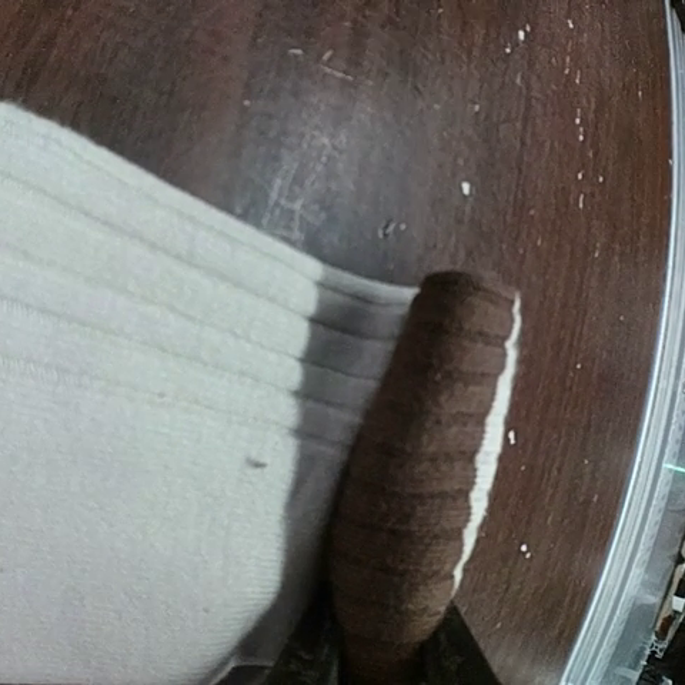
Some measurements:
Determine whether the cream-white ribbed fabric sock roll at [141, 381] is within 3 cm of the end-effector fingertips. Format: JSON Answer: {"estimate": false}
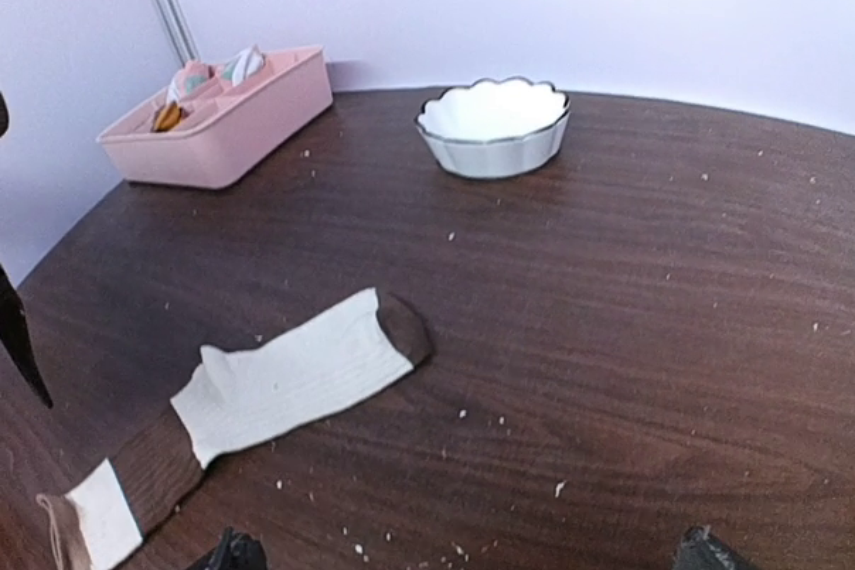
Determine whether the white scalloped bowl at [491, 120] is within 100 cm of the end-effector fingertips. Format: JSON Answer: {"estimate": true}
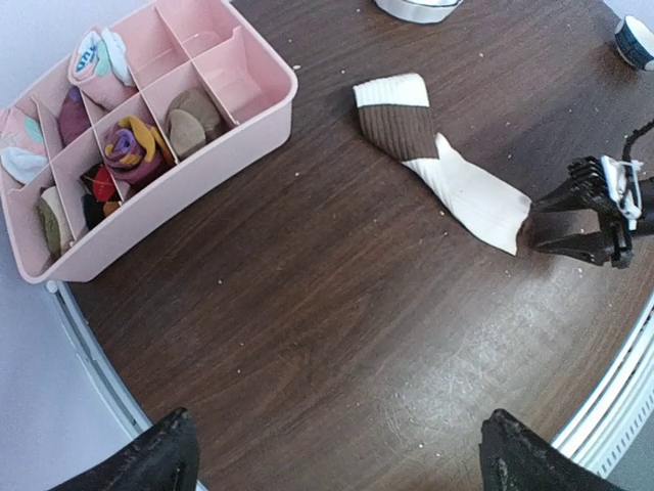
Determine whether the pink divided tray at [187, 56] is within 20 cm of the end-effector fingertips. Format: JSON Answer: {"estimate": false}
